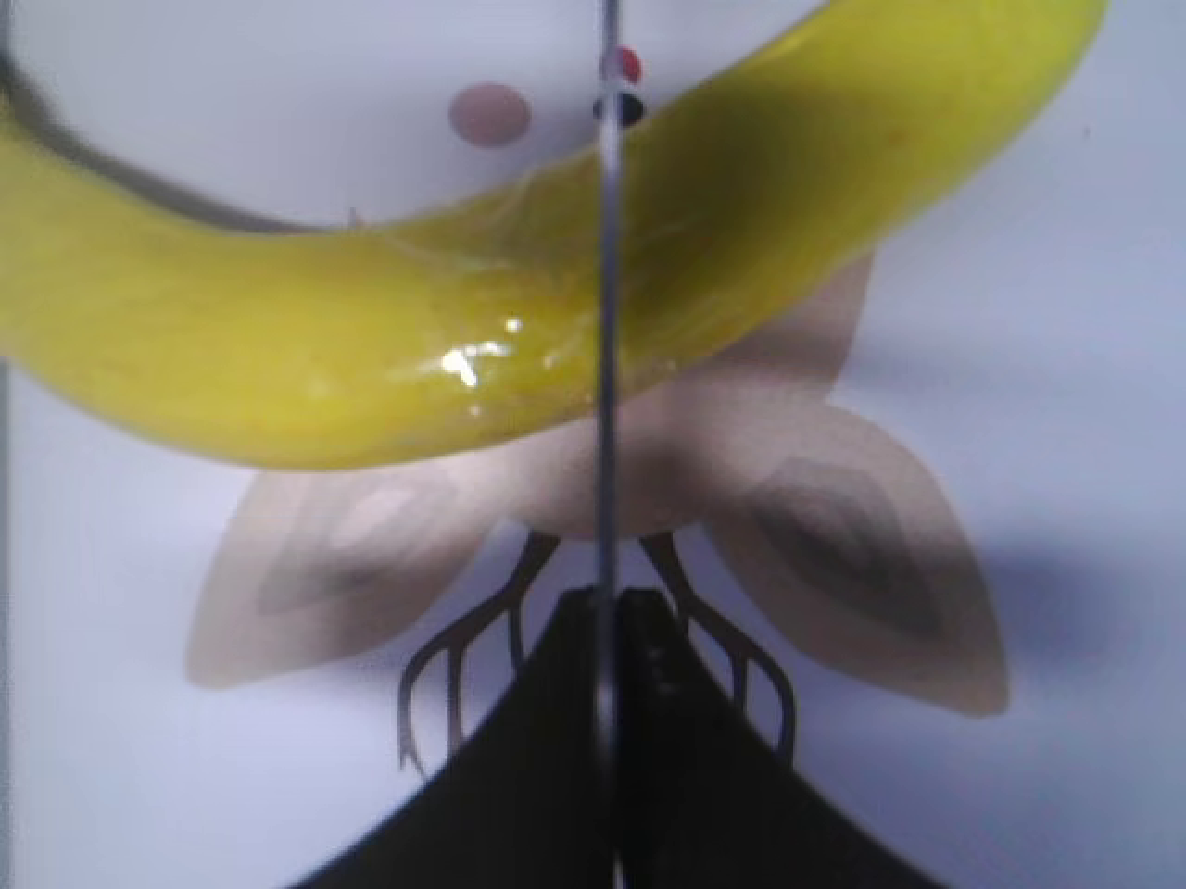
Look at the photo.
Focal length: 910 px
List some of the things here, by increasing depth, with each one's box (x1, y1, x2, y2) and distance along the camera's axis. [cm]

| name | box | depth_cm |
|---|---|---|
| yellow banana | [0, 0, 1106, 469] | 12.0 |
| white cutting board | [9, 0, 1186, 889] | 15.7 |

